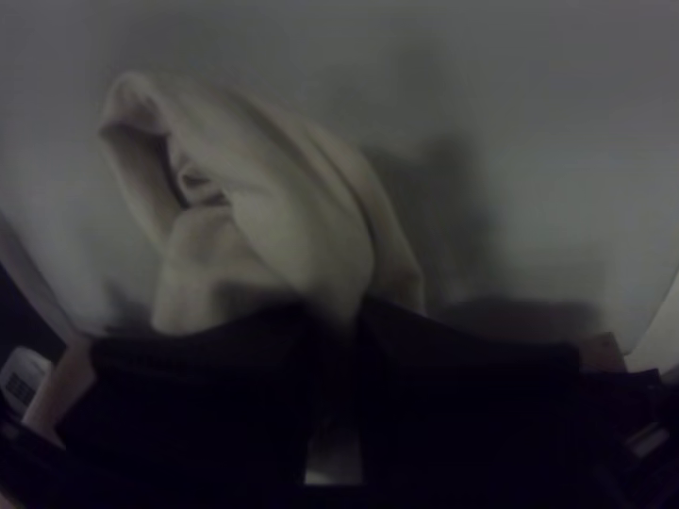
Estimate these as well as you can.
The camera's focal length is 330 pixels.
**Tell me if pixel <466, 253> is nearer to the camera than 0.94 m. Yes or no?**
Yes

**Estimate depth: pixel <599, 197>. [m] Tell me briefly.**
Maybe 0.359 m.

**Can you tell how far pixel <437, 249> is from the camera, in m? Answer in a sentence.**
It's roughly 0.456 m from the lens.

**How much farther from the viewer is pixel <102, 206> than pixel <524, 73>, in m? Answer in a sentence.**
Depth difference is 0.219 m.

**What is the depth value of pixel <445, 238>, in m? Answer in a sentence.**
I'd estimate 0.443 m.

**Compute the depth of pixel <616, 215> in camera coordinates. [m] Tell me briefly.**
About 0.370 m.

